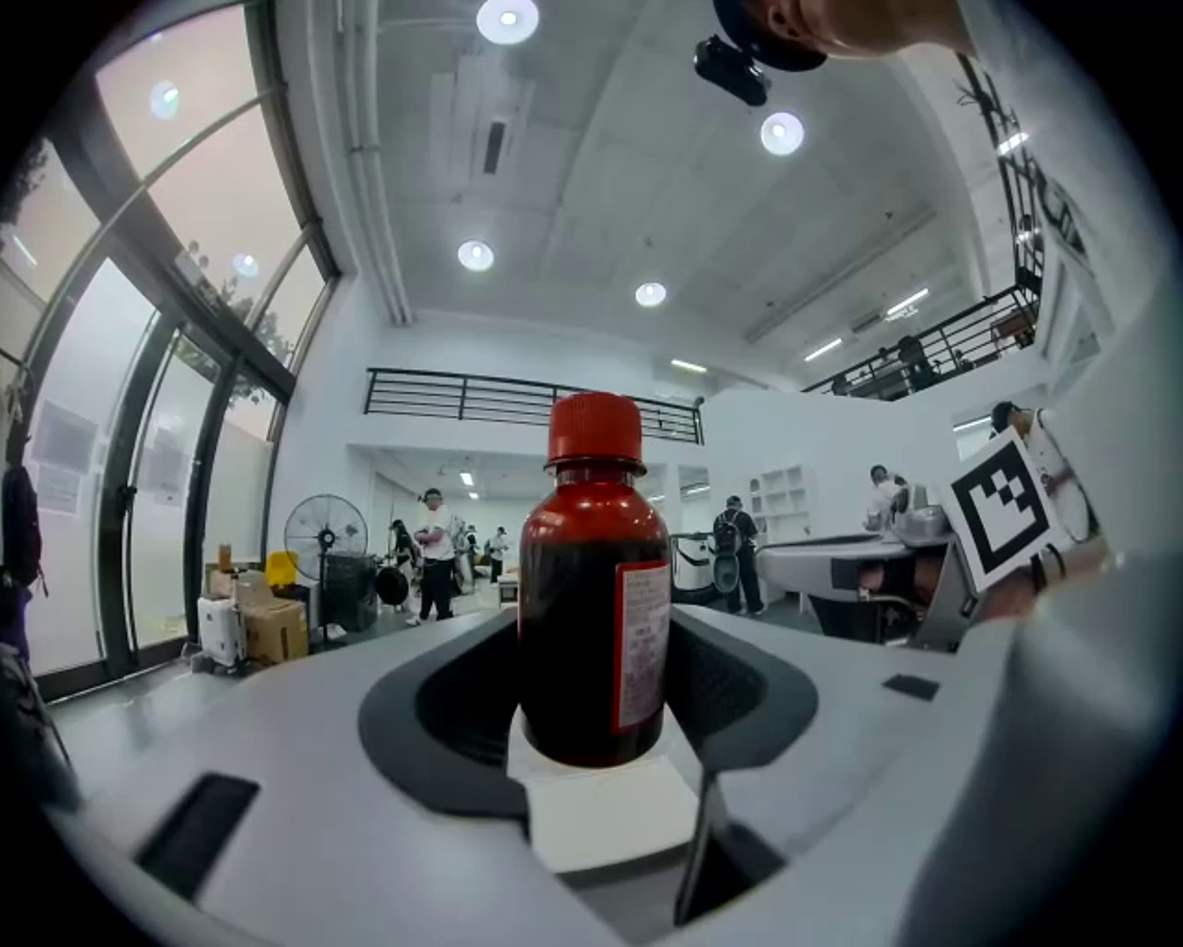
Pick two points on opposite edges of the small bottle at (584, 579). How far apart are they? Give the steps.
Real span ≈ 4.9 cm
Opposite edges: (520, 579), (670, 579)
Span in the image = 670 − 520 = 150 px
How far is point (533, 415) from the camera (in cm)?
447.5
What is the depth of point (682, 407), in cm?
542.1
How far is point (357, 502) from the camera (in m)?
3.552
